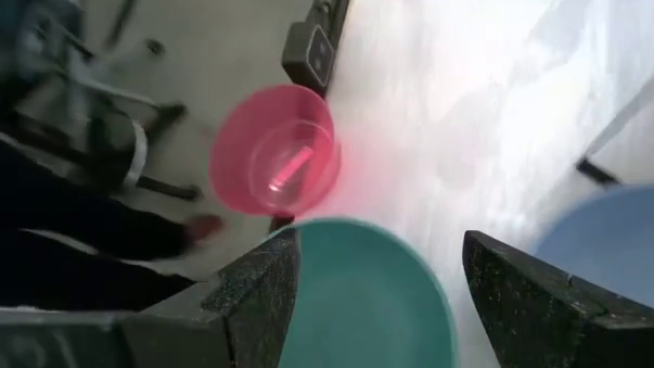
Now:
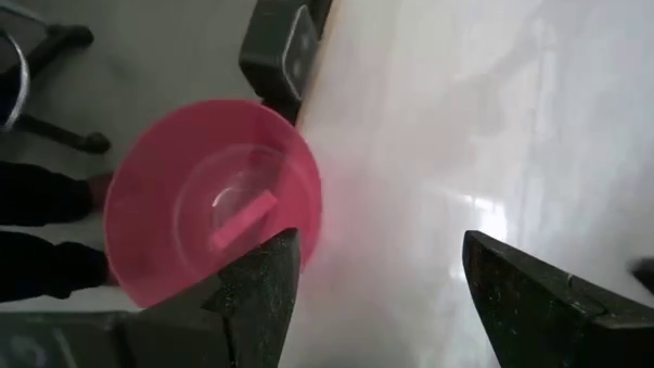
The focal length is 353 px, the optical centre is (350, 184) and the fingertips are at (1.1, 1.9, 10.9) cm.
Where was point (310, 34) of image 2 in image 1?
[327, 43]
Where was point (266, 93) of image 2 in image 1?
[299, 82]
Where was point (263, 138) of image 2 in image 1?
[301, 113]
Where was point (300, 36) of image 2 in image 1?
[319, 43]
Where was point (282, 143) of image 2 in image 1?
[316, 114]
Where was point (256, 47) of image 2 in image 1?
[290, 52]
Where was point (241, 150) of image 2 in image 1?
[287, 125]
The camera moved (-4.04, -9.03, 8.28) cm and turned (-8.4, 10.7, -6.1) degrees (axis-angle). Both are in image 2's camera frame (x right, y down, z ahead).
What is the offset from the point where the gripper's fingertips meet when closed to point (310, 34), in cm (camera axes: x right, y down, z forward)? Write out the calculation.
Match in image 1: (327, 43)
Lens distortion: small
Without the rotation = (327, 43) rotated by (8.4, -10.7, 6.1) degrees = (275, -32)
Shift in y = -32 - 34 = -66 px
Pixels from centre = -32 - 184 = -216 px
Depth = (focal length * move down - pixels from centre * move ahead) / shift = (353 * (-9.03) - (-216) * 8.28) / (-66) = (-3187.59 - (-1788.48)) / (-66) = -1399.11 / (-66) = 21.2 cm
Right of the camera = (x - centre x) * depth / focal length = (310 - 350) * 21.2 / 353 = -2.4 cm
Down from the camera = (y - centre y) * depth / focal length = (34 - 184) * 21.2 / 353 = -9.0 cm
Offset = (right, down, depth) - fingertips = (-2.4, -9.0, 21.2) - (1.1, 1.9, 10.9) = (-3.5, -10.9, 10.3) cm
Is that point where the fingertips would close? no
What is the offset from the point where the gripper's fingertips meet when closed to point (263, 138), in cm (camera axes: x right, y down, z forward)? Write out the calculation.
Match in image 1: (301, 113)
Lens distortion: small
Without the rotation = (301, 113) rotated by (8.4, -10.7, 6.1) degrees = (239, 44)
Shift in y = 44 - 138 = -94 px
Pixels from centre = 44 - 184 = -140 px
Depth = (focal length * move down - pixels from centre * move ahead) / shift = (353 * (-9.03) - (-140) * 8.28) / (-94) = (-3187.59 - (-1159.2)) / (-94) = -2028.39 / (-94) = 21.6 cm
Right of the camera = (x - centre x) * depth / focal length = (263 - 350) * 21.6 / 353 = -5.3 cm
Down from the camera = (y - centre y) * depth / focal length = (138 - 184) * 21.6 / 353 = -2.8 cm
Offset = (right, down, depth) - fingertips = (-5.3, -2.8, 21.6) - (1.1, 1.9, 10.9) = (-6.4, -4.7, 10.7) cm
Is that point where the fingertips would close? no
